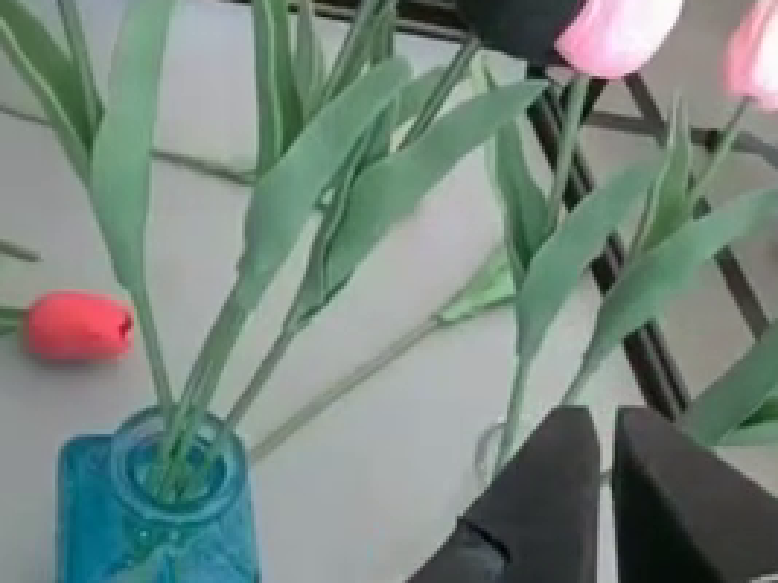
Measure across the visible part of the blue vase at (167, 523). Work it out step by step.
Actual span ≈ 6.4 cm
Endpoints: (60, 521), (253, 526)
Apparent span = √((253 − 60)² + (526 − 521)²) = 193 px
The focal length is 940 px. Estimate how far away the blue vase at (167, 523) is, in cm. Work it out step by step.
Depth = focal length × actual span ÷ apparent span = 940 × 6.4 ÷ 193 = 31.2 cm
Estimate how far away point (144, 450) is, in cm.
32.0
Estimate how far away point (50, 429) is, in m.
0.433
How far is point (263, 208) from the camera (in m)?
0.273
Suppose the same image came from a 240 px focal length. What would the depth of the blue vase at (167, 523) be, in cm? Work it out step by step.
Depth = focal length × actual span ÷ apparent span = 240 × 6.4 ÷ 193 = 8.0 cm
